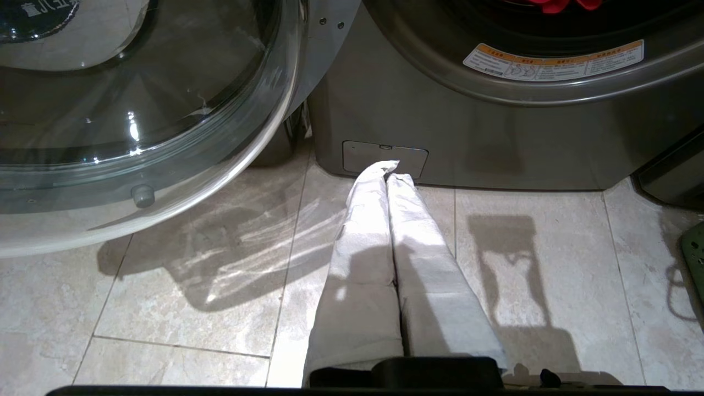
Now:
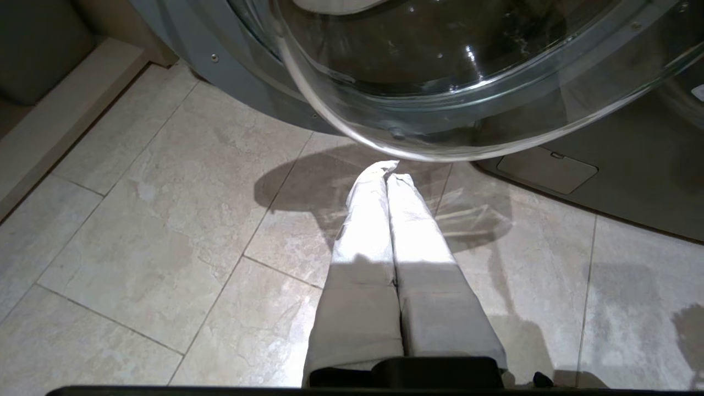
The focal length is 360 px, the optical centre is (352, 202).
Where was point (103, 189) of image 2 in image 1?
out of view
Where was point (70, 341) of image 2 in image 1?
out of view
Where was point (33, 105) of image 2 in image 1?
out of view
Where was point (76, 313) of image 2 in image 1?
out of view
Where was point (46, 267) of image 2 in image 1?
out of view
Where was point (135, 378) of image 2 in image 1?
out of view
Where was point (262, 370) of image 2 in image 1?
out of view
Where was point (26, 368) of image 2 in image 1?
out of view
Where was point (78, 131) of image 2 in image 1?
out of view
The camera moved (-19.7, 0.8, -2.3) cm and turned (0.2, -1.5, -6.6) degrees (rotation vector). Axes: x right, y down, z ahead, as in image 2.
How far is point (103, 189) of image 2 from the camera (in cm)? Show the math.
In image 1: out of view, so can't triangulate
Depth by eye ≈ 78.8 cm
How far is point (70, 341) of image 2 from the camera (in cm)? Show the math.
In image 1: out of view, so can't triangulate
Depth by eye ≈ 65.7 cm
